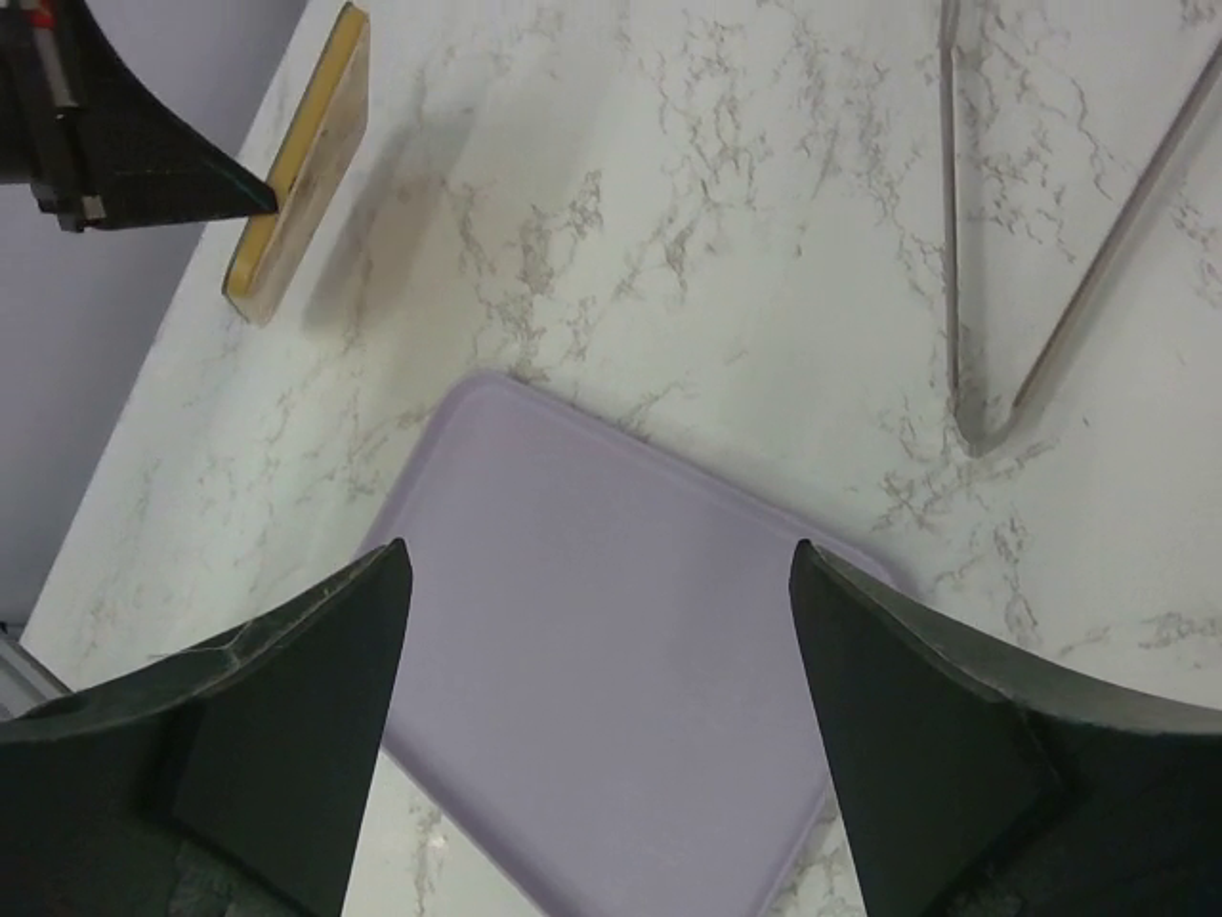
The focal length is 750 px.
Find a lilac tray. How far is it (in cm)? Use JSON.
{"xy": [600, 707], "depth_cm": 37.6}
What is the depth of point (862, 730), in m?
0.110
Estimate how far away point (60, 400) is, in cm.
69.7
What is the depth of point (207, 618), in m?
0.544
